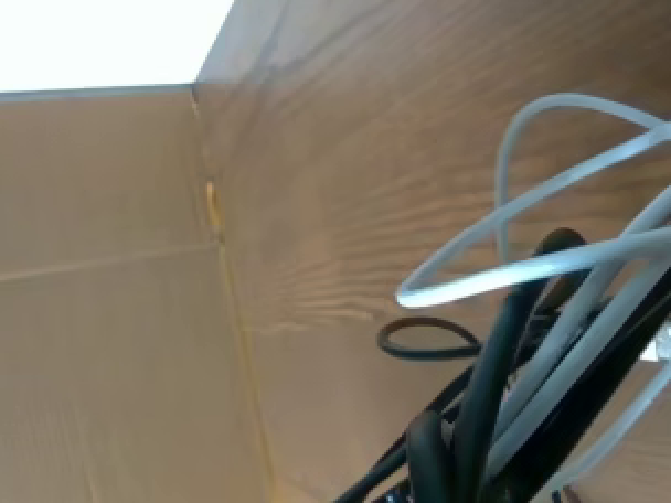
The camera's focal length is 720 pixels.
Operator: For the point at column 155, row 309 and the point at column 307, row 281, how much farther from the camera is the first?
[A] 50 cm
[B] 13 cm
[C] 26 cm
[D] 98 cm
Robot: C
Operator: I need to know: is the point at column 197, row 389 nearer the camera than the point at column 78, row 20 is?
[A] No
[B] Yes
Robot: A
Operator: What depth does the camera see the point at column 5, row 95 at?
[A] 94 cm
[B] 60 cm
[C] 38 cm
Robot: A
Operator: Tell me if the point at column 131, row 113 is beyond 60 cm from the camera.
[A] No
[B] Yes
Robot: B
